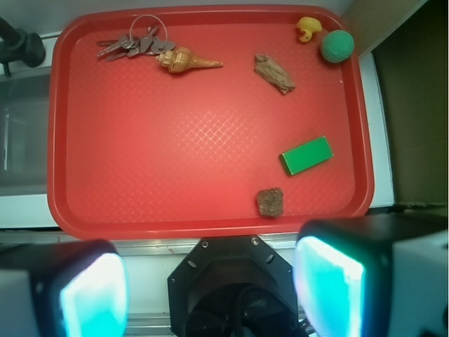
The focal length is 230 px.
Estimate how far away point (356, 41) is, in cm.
28.9
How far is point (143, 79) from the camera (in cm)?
29.8
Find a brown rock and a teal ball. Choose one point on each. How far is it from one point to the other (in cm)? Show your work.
Brown rock: at (270, 202), depth ≈ 26.0 cm
Teal ball: at (337, 47), depth ≈ 27.7 cm
Difference across the image ≈ 21.1 cm
Depth difference = 27.7 − 26.0 = 1.7 cm
Distance = √(difference across the image² + depth difference²) = √(21.1² + 1.7²) = 21.2 cm
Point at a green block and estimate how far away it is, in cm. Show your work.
Location: (306, 155)
Edge pixels: (283, 166), (329, 145)
Span in pixels = √((329 − 283)² + (166 − 145)²) = 51 px
True span ≈ 6.3 cm
Distance = focal length × true span / span in pixels = 230 × 6.3 / 51 = 28.4 cm
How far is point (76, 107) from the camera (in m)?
0.293
